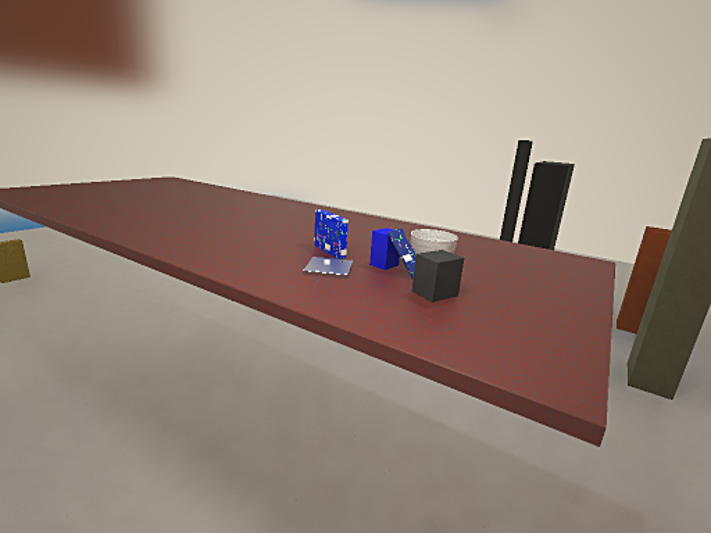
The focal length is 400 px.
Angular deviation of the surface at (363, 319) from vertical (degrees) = 90 deg
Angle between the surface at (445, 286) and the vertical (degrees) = 0 deg
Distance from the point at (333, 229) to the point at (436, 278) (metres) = 0.310 metres
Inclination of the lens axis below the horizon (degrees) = 19 deg
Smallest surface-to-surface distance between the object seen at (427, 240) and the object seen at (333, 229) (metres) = 0.168 metres
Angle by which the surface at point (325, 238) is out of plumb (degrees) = 0 deg
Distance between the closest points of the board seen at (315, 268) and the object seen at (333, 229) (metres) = 0.026 metres
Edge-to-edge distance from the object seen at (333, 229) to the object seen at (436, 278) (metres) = 0.224 metres
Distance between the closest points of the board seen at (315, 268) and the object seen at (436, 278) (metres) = 0.134 metres
